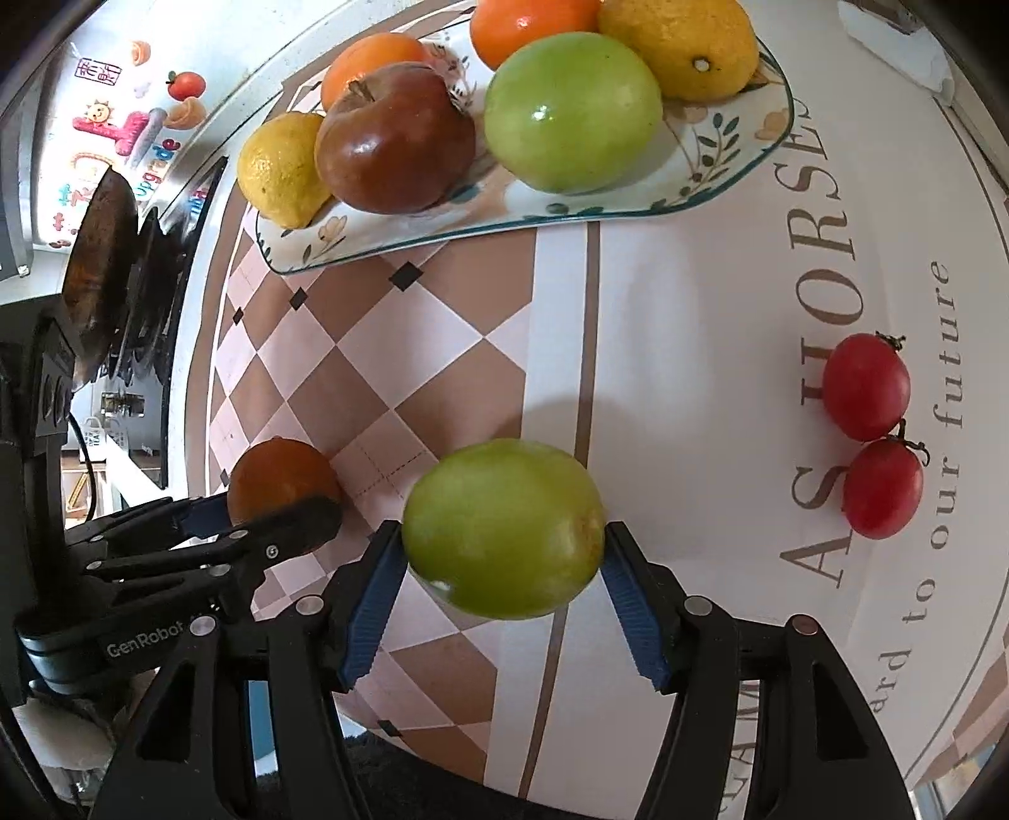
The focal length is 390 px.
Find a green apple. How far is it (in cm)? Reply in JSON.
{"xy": [502, 528], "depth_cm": 8.8}
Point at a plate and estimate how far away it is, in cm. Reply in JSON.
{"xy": [702, 149], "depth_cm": 9.7}
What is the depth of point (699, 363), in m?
0.112
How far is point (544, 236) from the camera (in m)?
0.134
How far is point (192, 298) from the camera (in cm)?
28.5
